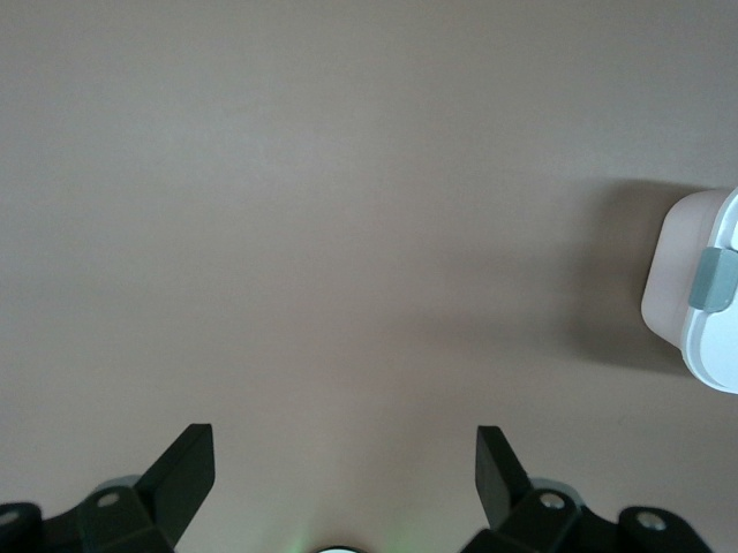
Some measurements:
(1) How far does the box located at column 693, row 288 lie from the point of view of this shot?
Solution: It's roughly 46.3 cm from the lens.
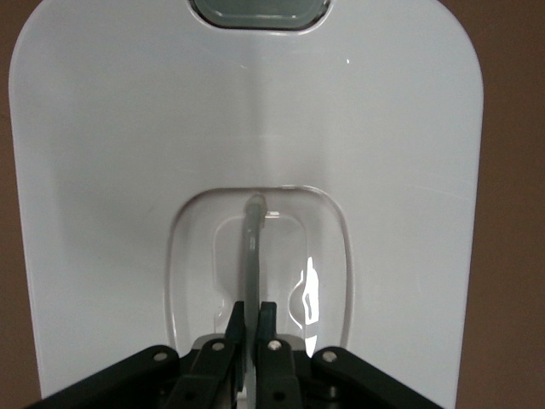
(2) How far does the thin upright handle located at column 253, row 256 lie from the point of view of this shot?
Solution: It's roughly 16.9 cm from the lens.
